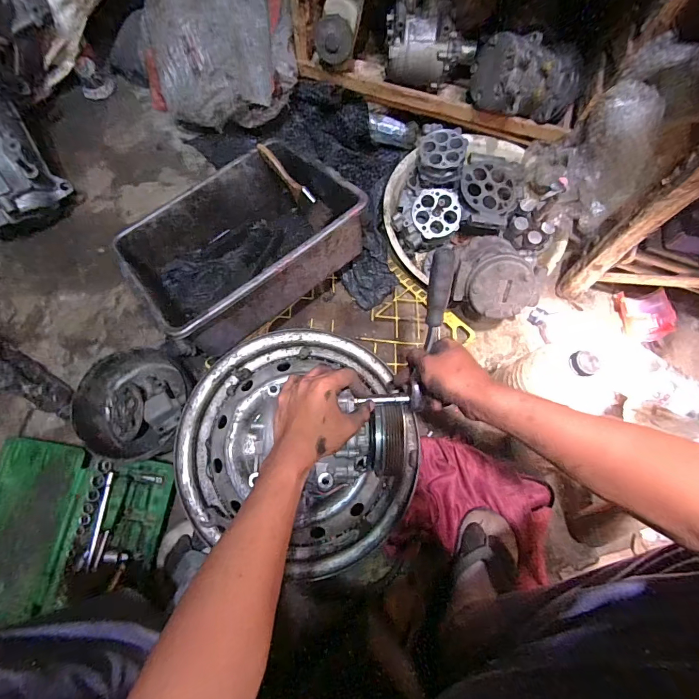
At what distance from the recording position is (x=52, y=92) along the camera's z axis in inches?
35.32

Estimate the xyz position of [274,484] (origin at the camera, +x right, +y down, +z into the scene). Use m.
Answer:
(-0.074, 0.134, 0.392)

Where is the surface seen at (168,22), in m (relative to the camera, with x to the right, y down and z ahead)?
(-0.363, -0.656, 0.792)

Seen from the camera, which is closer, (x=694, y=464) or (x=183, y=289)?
(x=694, y=464)

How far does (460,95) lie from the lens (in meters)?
0.84

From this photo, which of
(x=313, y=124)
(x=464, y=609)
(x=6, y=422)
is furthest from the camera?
(x=313, y=124)

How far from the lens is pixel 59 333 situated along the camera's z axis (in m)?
0.78

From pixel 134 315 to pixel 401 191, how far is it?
1.960 ft

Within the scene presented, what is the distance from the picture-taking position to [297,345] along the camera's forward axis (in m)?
0.65

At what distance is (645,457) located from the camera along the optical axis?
0.32m

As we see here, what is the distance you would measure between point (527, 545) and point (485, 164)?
688 mm

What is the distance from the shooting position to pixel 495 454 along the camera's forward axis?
0.70 meters

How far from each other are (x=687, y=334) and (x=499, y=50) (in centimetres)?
66.4

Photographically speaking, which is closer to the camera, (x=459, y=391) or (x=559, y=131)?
(x=459, y=391)

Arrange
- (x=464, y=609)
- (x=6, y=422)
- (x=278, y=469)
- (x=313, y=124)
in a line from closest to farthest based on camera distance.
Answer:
(x=278, y=469) → (x=464, y=609) → (x=6, y=422) → (x=313, y=124)

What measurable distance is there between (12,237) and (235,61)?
57.1 centimetres

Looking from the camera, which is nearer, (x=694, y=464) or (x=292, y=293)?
(x=694, y=464)

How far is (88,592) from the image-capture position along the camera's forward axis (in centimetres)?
61.5

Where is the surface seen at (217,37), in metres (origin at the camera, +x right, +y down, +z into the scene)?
(-0.263, -0.618, 0.782)

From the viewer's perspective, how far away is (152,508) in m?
0.67

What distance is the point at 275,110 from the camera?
79.3cm

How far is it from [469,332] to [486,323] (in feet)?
0.18

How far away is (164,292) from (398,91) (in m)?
0.61
